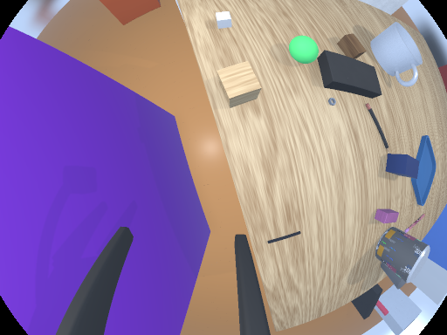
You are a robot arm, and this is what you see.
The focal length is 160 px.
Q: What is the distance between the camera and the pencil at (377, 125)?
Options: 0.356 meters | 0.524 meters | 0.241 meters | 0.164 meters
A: 0.164 meters
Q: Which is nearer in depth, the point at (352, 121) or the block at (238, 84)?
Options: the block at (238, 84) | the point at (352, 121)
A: the block at (238, 84)
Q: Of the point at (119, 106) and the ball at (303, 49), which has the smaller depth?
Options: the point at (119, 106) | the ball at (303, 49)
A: the ball at (303, 49)
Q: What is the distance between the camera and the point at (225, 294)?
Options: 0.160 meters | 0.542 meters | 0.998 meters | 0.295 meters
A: 0.998 meters
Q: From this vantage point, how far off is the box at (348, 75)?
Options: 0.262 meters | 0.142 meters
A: 0.142 meters
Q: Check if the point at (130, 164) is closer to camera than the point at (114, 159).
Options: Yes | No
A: No
